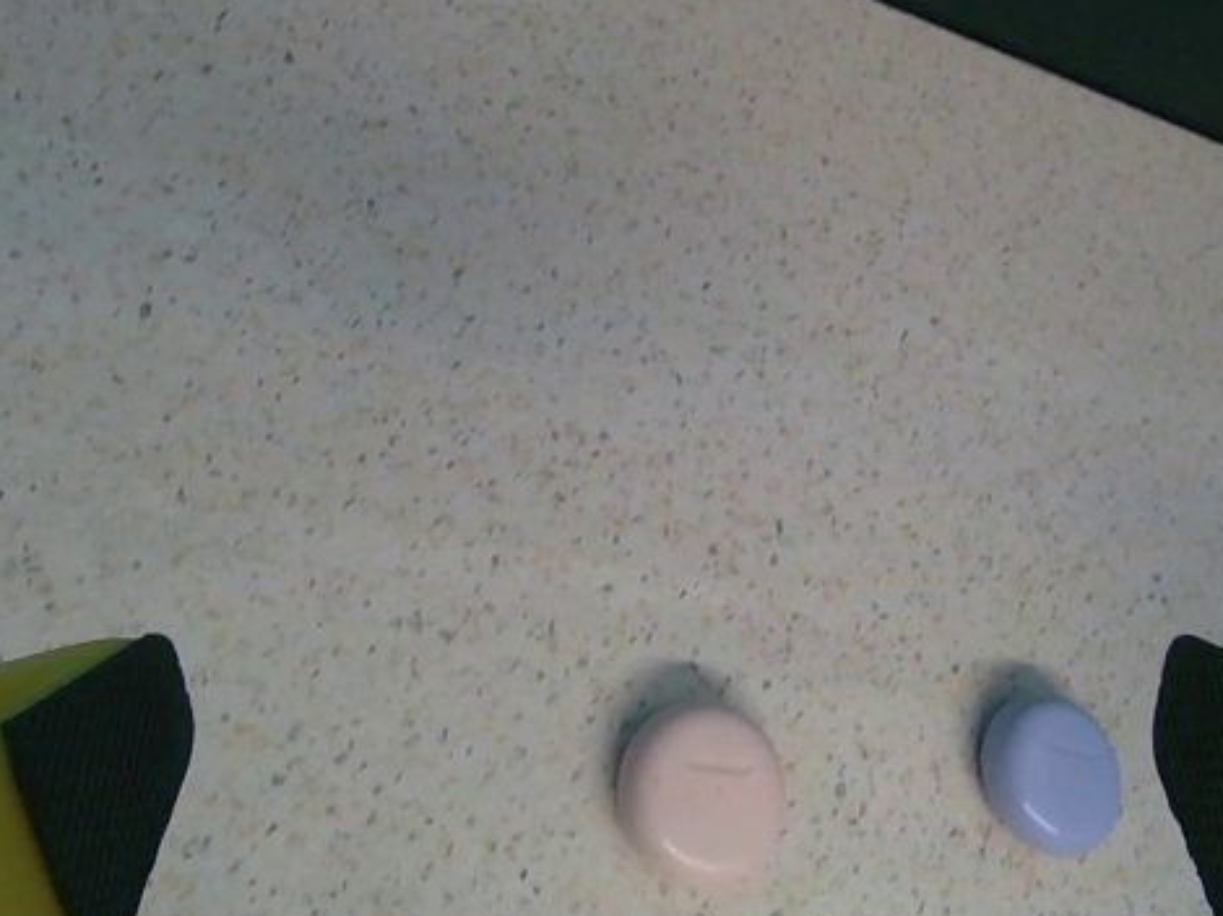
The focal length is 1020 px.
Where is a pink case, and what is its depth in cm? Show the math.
Position in the image: (701, 792)
Endpoints: (637, 727), (768, 857)
Size in pixels = √((768 − 637)² + (857 − 727)²) = 185 px
True size ≈ 5.1 cm
Depth = focal length × true size / size in pixels = 1020 × 5.1 / 185 = 28.1 cm
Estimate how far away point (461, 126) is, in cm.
36.6
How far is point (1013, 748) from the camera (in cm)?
32.6
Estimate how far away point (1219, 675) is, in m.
0.085
